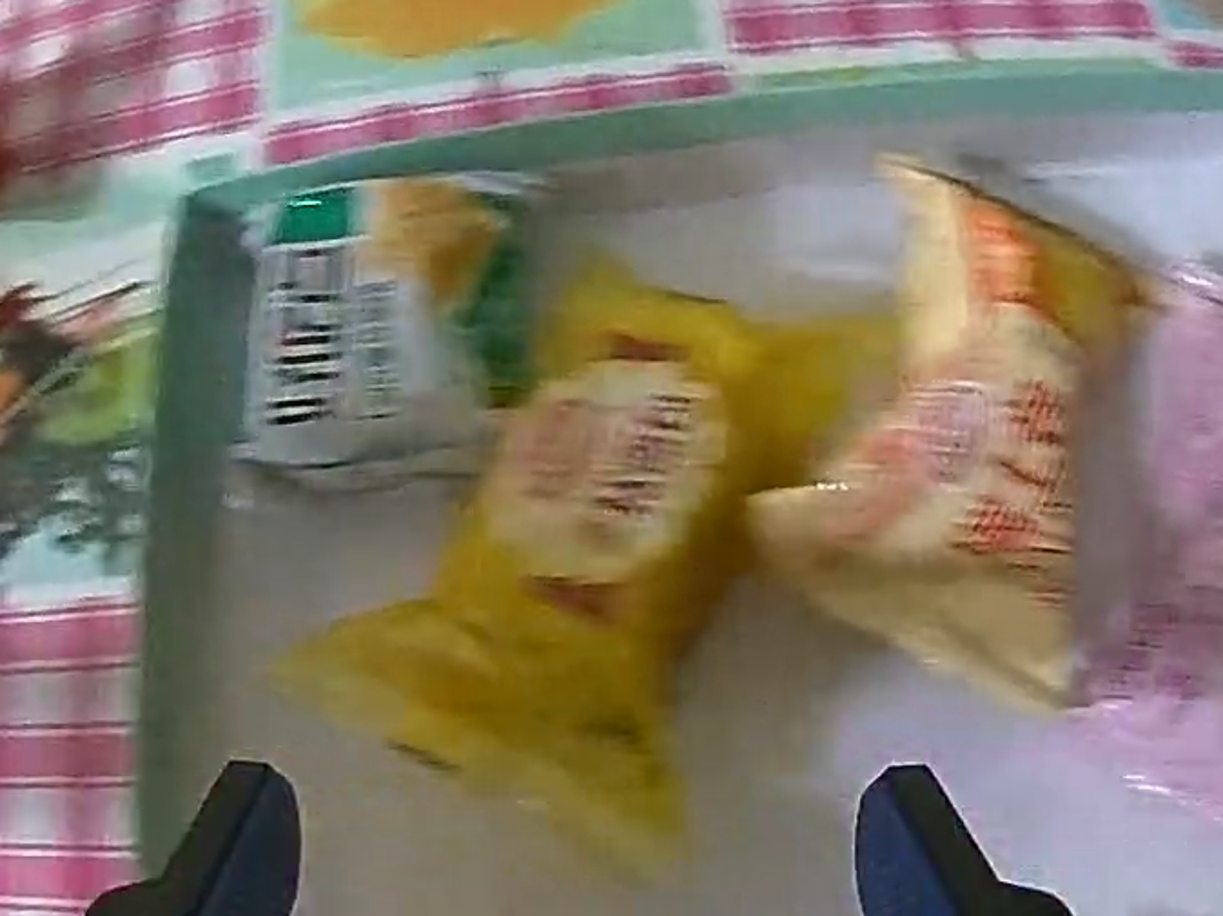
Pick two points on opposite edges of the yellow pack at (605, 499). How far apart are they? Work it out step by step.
Physical size ≈ 9.3 cm
Endpoints: (466, 781), (705, 298)
Size in the image = √((705 - 466)² + (781 - 298)²) = 539 px
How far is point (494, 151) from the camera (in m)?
0.24
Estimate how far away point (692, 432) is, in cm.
17.7
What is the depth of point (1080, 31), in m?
0.26
